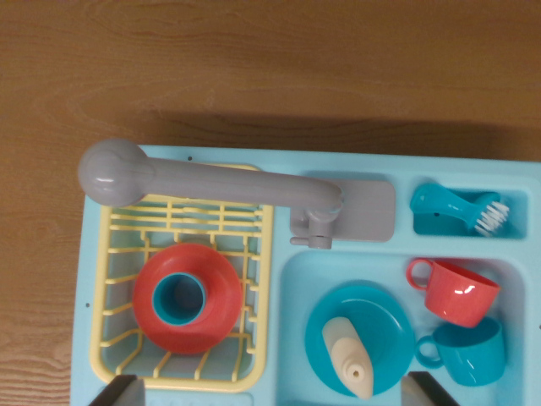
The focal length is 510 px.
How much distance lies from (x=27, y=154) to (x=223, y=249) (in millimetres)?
234

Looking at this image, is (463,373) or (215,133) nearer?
(463,373)

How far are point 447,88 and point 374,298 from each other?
0.757 ft

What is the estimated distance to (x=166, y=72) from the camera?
0.541 meters

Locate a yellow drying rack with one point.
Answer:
[254,254]

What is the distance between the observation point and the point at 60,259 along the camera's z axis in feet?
1.744

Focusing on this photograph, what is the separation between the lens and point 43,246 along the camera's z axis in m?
0.532

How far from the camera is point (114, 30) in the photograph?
54.5 centimetres

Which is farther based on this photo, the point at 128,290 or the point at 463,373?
the point at 128,290

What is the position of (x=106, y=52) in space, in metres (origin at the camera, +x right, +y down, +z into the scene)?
(-0.174, -0.163, 0.544)

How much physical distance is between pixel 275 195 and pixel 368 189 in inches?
6.44

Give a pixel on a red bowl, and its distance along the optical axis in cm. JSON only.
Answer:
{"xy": [220, 296], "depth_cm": 46.9}

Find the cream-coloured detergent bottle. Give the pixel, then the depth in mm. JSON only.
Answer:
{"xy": [348, 357], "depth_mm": 383}

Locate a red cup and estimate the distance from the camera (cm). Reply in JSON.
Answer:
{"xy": [455, 292], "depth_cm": 43.5}

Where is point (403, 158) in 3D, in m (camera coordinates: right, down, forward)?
(0.108, -0.041, 0.430)

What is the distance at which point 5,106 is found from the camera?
54.2 cm

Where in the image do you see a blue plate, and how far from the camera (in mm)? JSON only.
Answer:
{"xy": [385, 317], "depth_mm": 473}

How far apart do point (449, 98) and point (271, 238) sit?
254mm

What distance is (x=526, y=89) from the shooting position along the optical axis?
533mm

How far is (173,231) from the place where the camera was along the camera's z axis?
1.509 feet

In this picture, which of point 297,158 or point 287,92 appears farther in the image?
point 287,92

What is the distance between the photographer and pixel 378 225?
1.343ft

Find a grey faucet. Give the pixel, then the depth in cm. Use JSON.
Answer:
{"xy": [203, 179], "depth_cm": 24.9}
